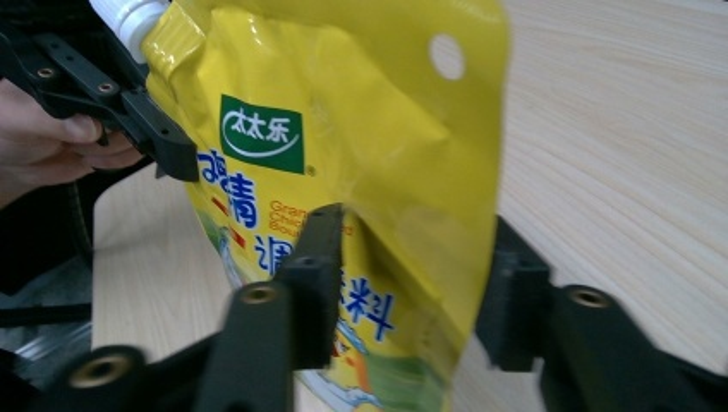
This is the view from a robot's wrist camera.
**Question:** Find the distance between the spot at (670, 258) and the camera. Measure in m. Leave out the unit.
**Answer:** 0.206

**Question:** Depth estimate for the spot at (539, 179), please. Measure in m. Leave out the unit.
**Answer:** 0.263

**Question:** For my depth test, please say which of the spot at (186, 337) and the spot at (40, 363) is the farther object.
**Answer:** spot at (40, 363)

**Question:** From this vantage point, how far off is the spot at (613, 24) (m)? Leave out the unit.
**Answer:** 0.347

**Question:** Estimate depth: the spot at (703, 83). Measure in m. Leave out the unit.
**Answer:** 0.275

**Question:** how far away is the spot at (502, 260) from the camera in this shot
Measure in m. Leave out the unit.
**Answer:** 0.076

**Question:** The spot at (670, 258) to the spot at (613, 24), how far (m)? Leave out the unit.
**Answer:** 0.252

